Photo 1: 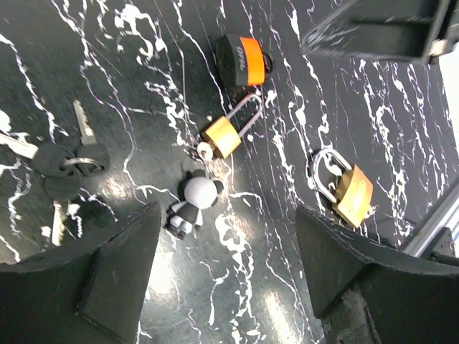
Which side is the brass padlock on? right
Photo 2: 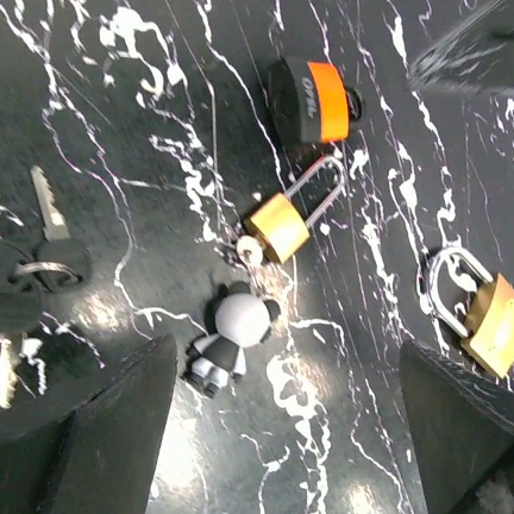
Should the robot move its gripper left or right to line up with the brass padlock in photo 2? right
